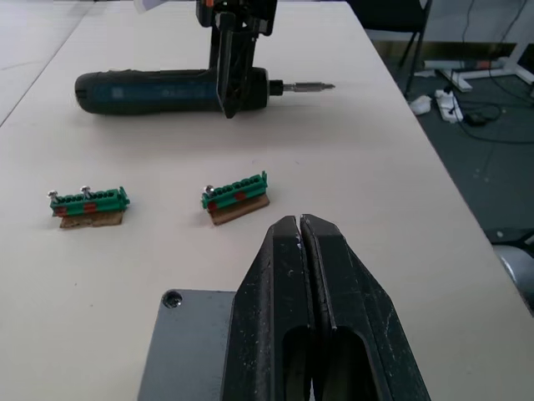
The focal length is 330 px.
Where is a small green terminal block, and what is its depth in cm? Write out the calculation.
Pixel: (88, 202)
Edge pixels: (50, 204), (127, 196)
Span in the image = sqrt((127 - 50)^2 + (204 - 196)^2) = 77 px
Physical span: about 4.9 cm
Depth = focal length * physical span / span in the image = 330 * 4.9 / 77 = 21.0 cm
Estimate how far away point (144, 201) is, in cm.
24.7
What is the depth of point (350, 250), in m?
0.075
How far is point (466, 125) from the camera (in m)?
1.393
